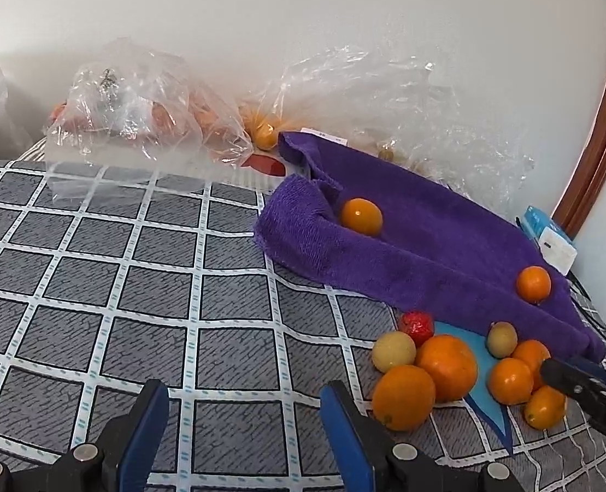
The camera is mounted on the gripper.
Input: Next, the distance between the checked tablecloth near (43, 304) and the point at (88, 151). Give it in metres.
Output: 0.153
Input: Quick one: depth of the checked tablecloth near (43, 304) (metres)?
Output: 0.129
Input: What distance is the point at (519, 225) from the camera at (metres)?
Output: 0.590
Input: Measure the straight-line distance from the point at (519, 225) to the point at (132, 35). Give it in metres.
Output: 0.747
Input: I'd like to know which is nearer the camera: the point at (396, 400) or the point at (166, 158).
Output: point at (396, 400)
